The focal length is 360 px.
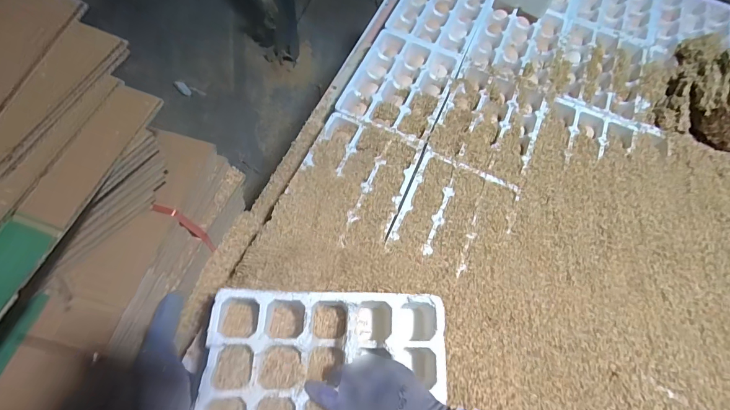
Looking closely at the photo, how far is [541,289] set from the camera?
56.3 cm

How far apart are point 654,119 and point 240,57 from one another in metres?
1.566

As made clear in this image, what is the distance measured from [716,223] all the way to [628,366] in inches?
12.12

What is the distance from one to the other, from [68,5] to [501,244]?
0.665 meters

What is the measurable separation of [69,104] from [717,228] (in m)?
0.960

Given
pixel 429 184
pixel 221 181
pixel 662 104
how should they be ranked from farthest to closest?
pixel 662 104, pixel 429 184, pixel 221 181

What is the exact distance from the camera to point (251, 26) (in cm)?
169.9

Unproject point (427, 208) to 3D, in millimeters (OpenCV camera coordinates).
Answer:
(105, 6, 609)

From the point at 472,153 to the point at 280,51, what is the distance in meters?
1.273

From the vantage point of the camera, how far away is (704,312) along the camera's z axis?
570 mm

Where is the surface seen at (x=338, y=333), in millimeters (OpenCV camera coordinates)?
(-37, 177, 496)

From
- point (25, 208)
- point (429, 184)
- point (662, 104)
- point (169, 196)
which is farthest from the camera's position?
point (662, 104)

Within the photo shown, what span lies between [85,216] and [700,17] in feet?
4.276

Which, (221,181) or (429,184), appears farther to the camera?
(429,184)

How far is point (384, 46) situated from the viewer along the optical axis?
0.762 m

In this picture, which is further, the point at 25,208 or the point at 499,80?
the point at 499,80

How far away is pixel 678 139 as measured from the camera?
2.315 feet

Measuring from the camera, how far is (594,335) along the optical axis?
0.540 meters

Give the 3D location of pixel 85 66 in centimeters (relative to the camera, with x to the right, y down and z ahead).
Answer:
(-31.8, -15.8, 41.1)

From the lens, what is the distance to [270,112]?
1.615m

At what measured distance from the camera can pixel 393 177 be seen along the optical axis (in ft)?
2.071

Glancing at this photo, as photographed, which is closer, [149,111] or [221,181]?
[149,111]

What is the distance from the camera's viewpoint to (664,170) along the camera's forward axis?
669mm
